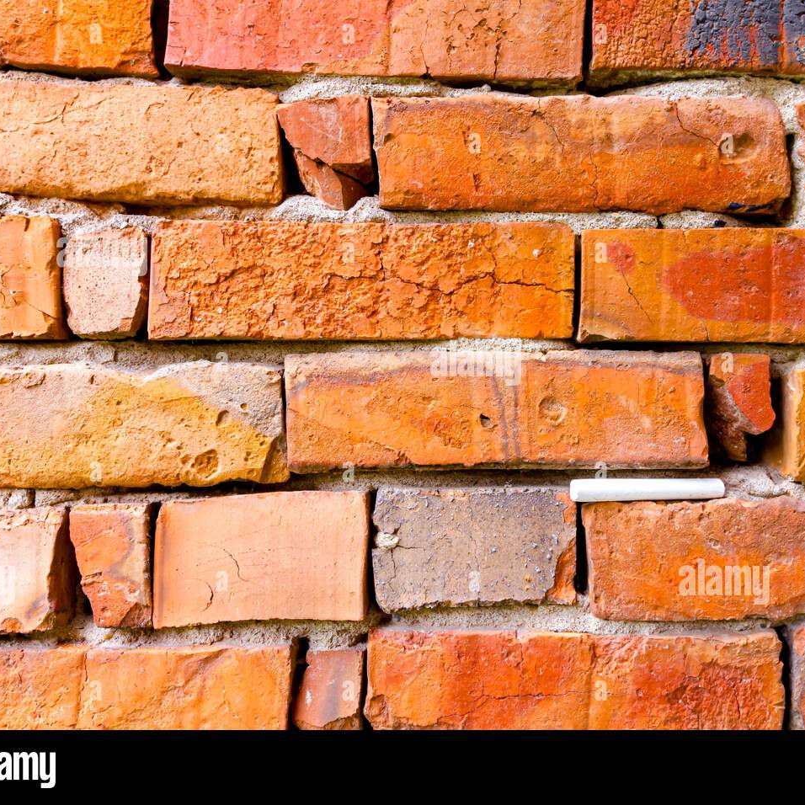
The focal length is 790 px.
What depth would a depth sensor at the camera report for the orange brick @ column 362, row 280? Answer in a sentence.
In this image, the depth of the orange brick @ column 362, row 280 is roughly 17.4 in.

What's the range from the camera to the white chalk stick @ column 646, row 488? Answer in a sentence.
From the viewpoint of this photo, the white chalk stick @ column 646, row 488 is 17.4 in away.

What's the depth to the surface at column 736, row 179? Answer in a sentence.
The distance from the camera to the surface at column 736, row 179 is 17.6 in.

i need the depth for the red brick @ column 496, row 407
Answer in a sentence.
In camera coordinates, the red brick @ column 496, row 407 has a depth of 17.3 in.

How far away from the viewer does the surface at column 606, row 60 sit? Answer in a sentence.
From the viewpoint of this photo, the surface at column 606, row 60 is 17.6 in away.

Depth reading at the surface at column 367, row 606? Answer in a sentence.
Looking through the camera, the surface at column 367, row 606 is about 17.9 in away.

